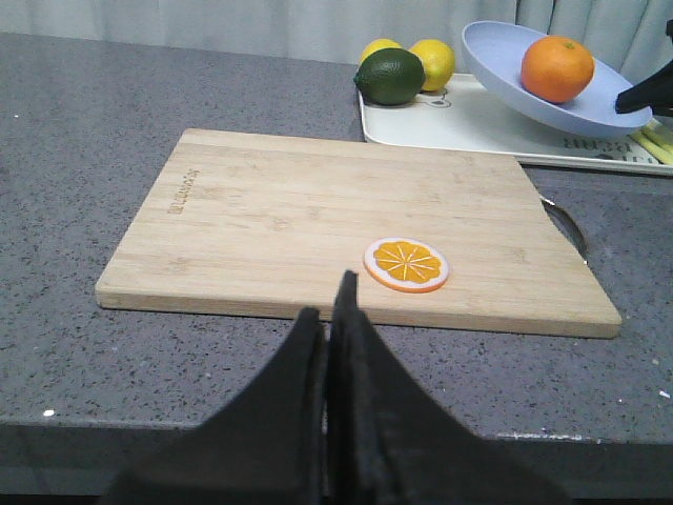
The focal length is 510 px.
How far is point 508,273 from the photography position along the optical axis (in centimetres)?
36.0

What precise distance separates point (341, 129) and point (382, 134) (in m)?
0.047

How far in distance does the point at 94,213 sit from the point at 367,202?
8.45 inches

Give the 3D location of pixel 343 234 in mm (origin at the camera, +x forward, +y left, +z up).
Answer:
(380, -4, -4)

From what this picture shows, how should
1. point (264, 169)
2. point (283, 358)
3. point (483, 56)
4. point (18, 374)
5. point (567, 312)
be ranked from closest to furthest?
point (283, 358)
point (18, 374)
point (567, 312)
point (264, 169)
point (483, 56)

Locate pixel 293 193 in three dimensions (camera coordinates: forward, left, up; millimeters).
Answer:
(424, 36, 30)

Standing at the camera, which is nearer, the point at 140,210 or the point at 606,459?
the point at 606,459

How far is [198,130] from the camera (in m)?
0.503

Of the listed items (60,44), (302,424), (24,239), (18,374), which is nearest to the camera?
(302,424)

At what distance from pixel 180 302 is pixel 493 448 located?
274 mm

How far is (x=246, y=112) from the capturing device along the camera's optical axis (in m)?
0.600

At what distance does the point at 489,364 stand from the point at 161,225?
23.9 centimetres

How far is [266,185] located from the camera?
429mm

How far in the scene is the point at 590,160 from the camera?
540 mm

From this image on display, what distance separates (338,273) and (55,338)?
0.562ft

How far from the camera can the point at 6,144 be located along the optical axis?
0.484 m

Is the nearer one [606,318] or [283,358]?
[283,358]

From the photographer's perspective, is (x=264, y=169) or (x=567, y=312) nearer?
(x=567, y=312)

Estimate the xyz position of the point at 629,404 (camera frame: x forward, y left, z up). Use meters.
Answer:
(0.294, -0.165, -0.099)

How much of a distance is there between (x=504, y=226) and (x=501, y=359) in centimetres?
13.1

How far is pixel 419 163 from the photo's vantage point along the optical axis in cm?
48.9

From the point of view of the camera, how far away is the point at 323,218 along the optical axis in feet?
1.302

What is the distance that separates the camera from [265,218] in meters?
0.389
